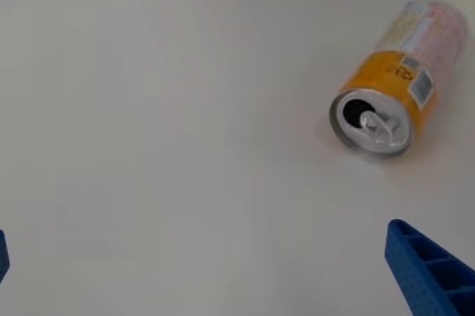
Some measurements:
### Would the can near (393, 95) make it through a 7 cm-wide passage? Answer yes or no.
yes

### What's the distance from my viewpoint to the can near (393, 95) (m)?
around 0.29 m

